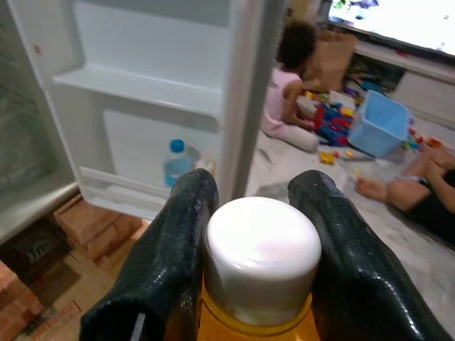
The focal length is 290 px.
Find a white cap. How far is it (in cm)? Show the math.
Pixel: (263, 245)
Edge pixels: (240, 320), (276, 200)
Span in the image = sqrt((276 - 240)**2 + (320 - 200)**2) = 125 px
Actual span ~ 3.1 cm
Depth = focal length * actual span / span in the image = 290 * 3.1 / 125 = 7.2 cm
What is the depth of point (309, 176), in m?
0.095
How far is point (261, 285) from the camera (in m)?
0.063
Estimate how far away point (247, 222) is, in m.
0.073
